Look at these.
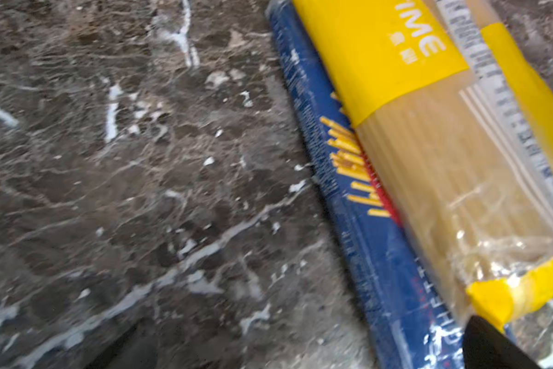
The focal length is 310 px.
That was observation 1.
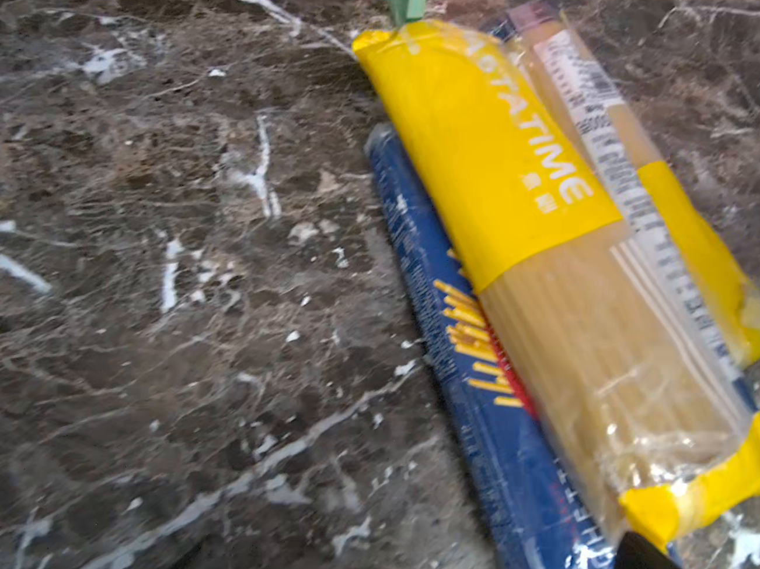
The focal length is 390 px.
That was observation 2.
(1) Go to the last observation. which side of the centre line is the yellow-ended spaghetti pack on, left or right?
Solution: right
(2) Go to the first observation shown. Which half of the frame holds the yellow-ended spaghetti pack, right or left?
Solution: right
